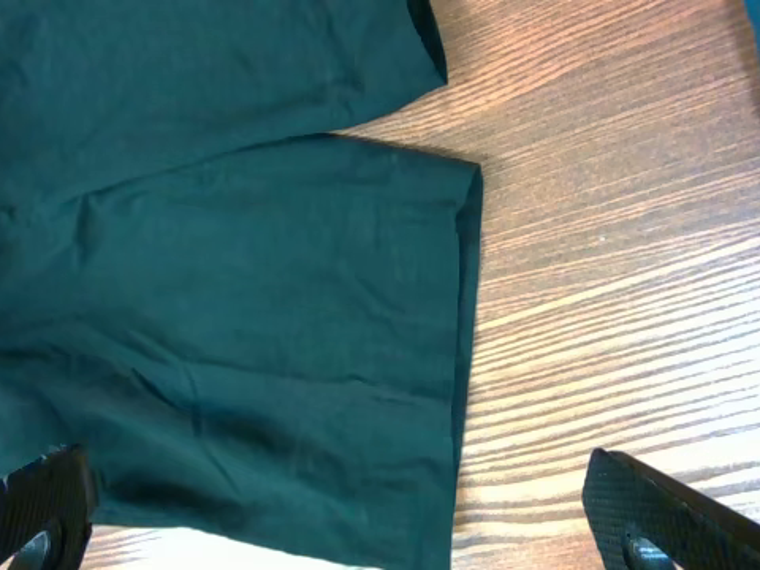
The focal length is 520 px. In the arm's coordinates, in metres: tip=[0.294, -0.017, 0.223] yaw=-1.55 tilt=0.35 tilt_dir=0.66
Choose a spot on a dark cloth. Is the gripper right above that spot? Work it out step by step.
Dark cloth: pixel (173, 271)
Where the gripper would land: (432, 286)
Offset right in the image ≈ -0.181 m
Offset up in the image ≈ 0.003 m
Image right, in the arm's axes = (cos(yaw), sin(yaw)) = (cos(-1.55), sin(-1.55)) = (0.021, -1.000)
Image up, in the arm's axes = (-sin(yaw), cos(yaw)) = (1.000, 0.021)
Move = offset right × image right + offset up × image up = -0.181 × (0.021, -1.000) + 0.003 × (1.000, 0.021) = (-0.001, 0.181) m
New position = tip + move = (0.294, -0.017) + (-0.001, 0.181) = (0.293, 0.164) m
Distance to move = √((-0.001)² + 0.181²) = 0.181 m
Lined up (within 0.02 m)? 0.181 ≥ 0.02, so no
